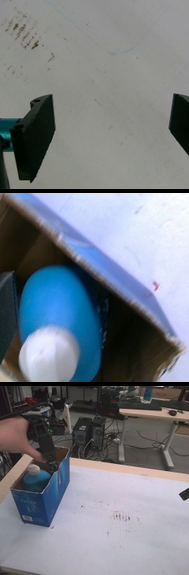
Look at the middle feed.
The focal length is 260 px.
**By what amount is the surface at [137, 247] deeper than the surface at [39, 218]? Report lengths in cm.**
15.8

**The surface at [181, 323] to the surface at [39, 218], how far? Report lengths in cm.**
24.3

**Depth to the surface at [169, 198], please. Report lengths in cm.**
30.3

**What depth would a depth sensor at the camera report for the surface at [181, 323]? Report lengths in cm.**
33.2

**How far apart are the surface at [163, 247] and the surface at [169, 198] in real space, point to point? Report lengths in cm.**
5.8

